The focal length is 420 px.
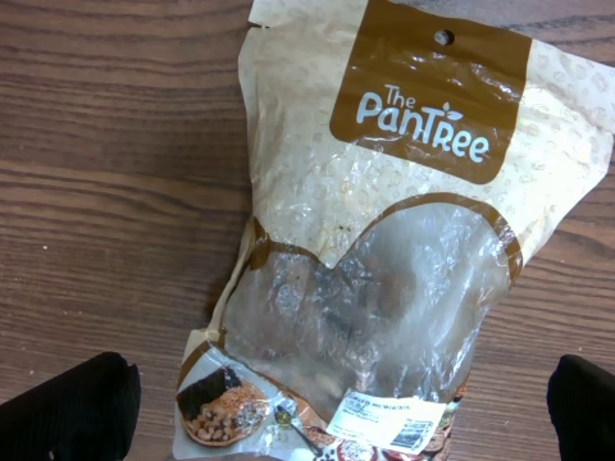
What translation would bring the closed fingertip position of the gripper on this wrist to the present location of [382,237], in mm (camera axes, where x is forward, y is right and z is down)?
(75, 27, -31)

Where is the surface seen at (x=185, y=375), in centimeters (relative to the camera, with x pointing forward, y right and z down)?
(20.8, -6.0, 7.2)

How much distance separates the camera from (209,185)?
20.1 cm

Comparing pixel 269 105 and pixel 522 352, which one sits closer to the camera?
pixel 269 105

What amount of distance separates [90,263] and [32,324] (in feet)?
0.17

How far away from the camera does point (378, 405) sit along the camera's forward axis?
0.19 metres

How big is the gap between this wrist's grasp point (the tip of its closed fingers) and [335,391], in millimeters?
104

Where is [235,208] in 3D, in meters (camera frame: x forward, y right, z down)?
(0.203, -0.035, -0.011)

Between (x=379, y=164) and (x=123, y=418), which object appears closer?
(x=123, y=418)

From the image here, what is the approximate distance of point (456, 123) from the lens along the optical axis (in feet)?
0.53

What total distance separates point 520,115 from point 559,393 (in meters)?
0.11

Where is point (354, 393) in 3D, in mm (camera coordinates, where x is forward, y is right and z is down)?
(188, 21, 74)

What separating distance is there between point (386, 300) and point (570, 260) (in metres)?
0.10

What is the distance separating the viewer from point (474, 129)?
0.526ft

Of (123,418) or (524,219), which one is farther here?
(524,219)

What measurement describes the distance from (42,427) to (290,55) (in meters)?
0.15

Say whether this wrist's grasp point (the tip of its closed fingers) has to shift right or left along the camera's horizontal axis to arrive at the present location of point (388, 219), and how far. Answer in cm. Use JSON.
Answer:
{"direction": "right", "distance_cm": 2.9}

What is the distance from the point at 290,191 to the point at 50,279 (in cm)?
14.5

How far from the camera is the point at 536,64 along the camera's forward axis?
0.17m

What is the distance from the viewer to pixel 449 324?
0.584 ft

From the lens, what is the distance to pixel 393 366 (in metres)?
0.18

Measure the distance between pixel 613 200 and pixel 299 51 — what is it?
6.23 inches

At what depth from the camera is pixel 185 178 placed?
0.659ft

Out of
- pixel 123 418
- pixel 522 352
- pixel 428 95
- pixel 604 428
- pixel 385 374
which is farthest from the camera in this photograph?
pixel 522 352

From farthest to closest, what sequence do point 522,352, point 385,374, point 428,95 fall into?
point 522,352, point 385,374, point 428,95

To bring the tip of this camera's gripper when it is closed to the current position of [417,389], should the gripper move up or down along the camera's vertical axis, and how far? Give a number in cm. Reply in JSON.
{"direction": "down", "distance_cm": 3.8}

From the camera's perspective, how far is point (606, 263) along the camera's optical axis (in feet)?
0.64
